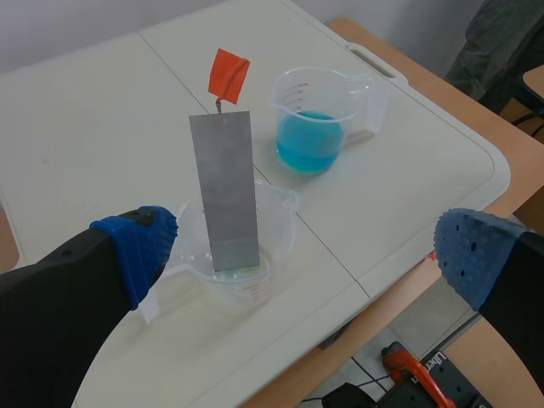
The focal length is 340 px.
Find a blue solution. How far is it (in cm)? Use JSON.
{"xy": [308, 144], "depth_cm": 35.1}
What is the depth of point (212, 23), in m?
0.550
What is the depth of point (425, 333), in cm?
111.8
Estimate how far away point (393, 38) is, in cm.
118.4
